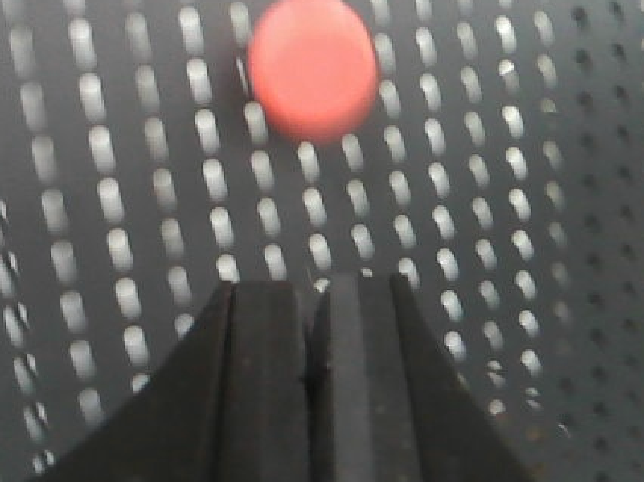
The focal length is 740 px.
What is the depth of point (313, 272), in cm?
25.0
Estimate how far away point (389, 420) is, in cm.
7.7
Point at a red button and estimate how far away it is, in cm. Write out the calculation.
Pixel: (315, 77)
Endpoints: (252, 79), (373, 54)
Size in the image = √((373 - 252)² + (79 - 54)²) = 124 px
Physical size ≈ 3.7 cm
Distance = focal length · physical size / size in the image = 740 · 3.7 / 124 = 22.1 cm
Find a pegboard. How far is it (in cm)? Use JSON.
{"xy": [576, 160], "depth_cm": 28.4}
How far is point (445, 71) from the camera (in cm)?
25.8
